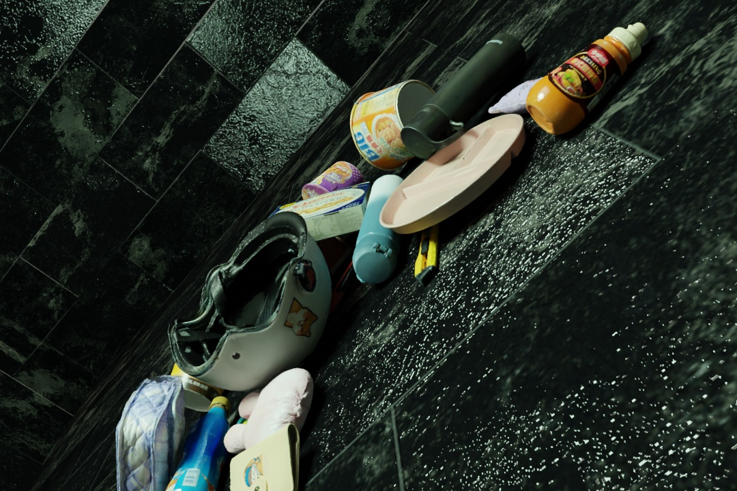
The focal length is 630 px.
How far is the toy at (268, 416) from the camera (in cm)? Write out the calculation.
Edge pixels: (225, 434), (311, 402)
Actual size parallel to the image plane ≈ 11.5 cm
Size in the image = √((311 − 225)² + (434 − 402)²) = 92 px
Depth = focal length × actual size / size in the image = 630 × 11.5 / 92 = 78.8 cm
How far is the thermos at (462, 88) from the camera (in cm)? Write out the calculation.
Edge pixels: (517, 39), (410, 153)
Actual size parallel to the image plane ≈ 23.7 cm
Size in the image = √((517 − 410)² + (153 − 39)²) = 156 px
Depth = focal length × actual size / size in the image = 630 × 23.7 / 156 = 95.7 cm
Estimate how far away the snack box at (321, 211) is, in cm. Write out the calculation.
Edge pixels: (272, 215), (369, 187)
Actual size parallel to the image plane ≈ 17.3 cm
Size in the image = √((369 − 272)² + (215 − 187)²) = 101 px
Depth = focal length × actual size / size in the image = 630 × 17.3 / 101 = 107.9 cm
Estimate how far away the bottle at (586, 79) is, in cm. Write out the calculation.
Edge pixels: (535, 122), (645, 25)
Actual size parallel to the image plane ≈ 16.3 cm
Size in the image = √((645 − 535)² + (122 − 25)²) = 147 px
Depth = focal length × actual size / size in the image = 630 × 16.3 / 147 = 69.9 cm
